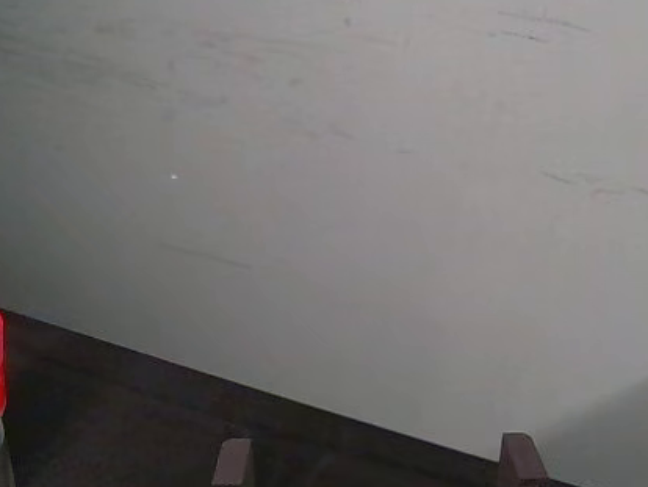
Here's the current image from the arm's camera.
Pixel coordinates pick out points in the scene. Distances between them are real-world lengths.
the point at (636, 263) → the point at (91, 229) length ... 64.2cm
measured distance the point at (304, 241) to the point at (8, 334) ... 34.6cm
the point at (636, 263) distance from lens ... 62.4cm
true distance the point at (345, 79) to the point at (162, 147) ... 23.8cm
